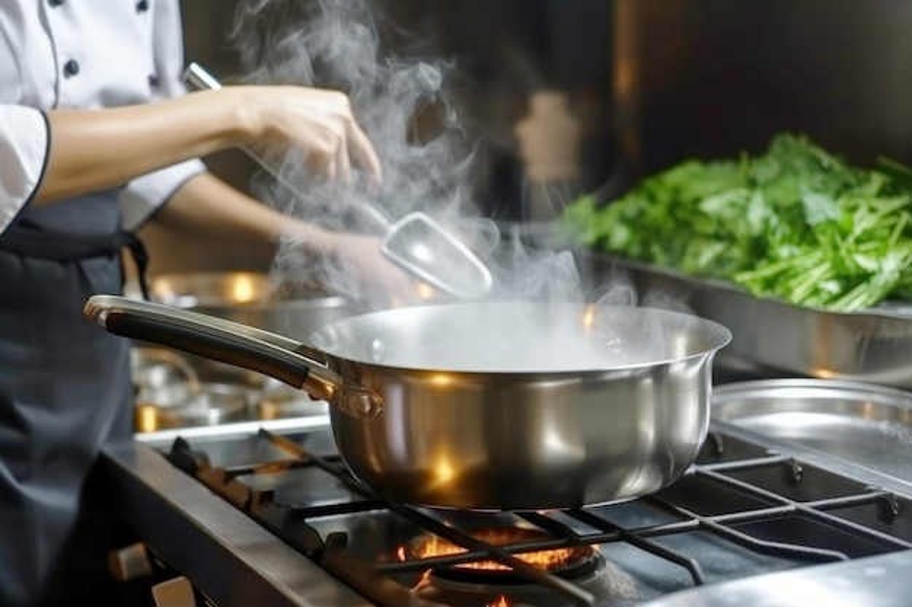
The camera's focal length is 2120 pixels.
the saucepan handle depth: 1.21 m
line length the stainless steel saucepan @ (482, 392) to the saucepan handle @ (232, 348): 0.15 m
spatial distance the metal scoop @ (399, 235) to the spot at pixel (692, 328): 0.33 m
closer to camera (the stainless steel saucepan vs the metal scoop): the stainless steel saucepan
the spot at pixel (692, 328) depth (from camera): 1.28 m
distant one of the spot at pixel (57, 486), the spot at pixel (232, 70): the spot at pixel (232, 70)
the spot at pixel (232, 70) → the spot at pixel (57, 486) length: 0.67 m
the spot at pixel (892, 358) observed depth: 1.48 m
